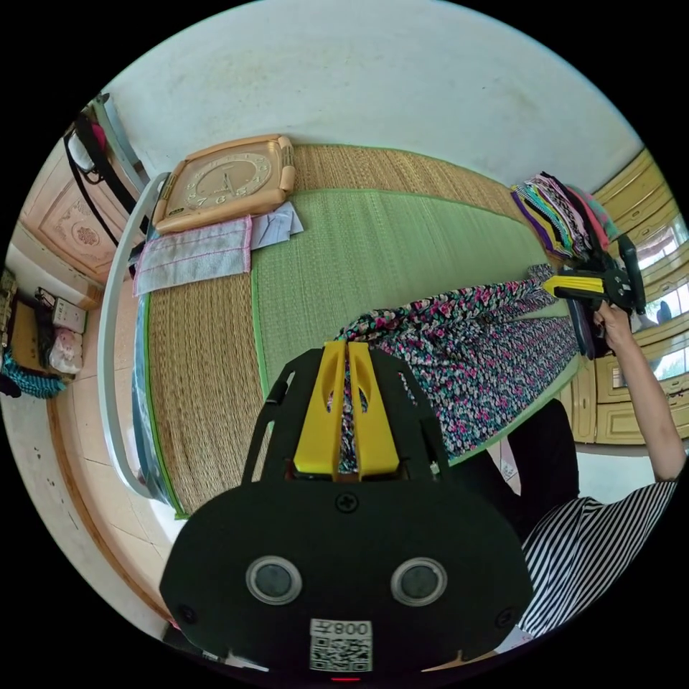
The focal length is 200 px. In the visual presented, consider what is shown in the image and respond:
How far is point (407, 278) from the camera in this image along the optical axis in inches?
18.15

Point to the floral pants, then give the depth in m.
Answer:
[474, 344], 0.458 m

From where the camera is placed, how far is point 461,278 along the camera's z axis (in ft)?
1.607

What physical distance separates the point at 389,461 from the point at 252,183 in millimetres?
662

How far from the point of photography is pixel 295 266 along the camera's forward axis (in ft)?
1.391

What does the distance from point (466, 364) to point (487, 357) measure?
87 mm

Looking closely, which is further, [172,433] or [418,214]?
[418,214]

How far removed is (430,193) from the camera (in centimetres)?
53.4

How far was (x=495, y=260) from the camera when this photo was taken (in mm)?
536

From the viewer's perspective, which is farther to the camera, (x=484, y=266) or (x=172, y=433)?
(x=484, y=266)

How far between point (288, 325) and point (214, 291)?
0.198 meters

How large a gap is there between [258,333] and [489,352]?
571 millimetres

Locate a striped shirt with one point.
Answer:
(596, 552)

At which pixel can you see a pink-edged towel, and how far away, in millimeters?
(194, 255), 370 millimeters

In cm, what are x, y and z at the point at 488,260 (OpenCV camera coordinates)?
(45.8, -30.0, 52.8)

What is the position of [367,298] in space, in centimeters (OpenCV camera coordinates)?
(4.4, -11.8, 43.7)

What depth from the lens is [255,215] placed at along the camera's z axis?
0.422 meters

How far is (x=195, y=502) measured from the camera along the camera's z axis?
294 millimetres

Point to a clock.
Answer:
[223, 183]

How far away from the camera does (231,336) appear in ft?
1.252

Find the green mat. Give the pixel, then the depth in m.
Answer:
(373, 236), 0.467 m
